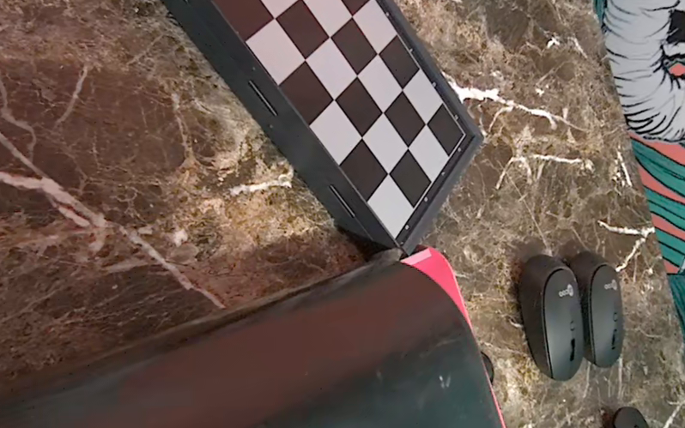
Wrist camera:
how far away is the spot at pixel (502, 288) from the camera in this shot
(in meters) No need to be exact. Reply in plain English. The camera is 0.46 meters from the spot at pixel (502, 288).
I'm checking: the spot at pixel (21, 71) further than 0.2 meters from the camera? Yes.
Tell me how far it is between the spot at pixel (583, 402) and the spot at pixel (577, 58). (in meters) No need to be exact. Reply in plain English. About 0.34 meters apart.
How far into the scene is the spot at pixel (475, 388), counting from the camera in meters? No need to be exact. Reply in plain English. I'd say 0.16 meters.
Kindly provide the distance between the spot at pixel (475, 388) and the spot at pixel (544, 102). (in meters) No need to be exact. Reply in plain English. Looks like 0.45 meters.
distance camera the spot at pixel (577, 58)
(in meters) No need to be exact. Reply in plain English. I'd say 0.62 meters.
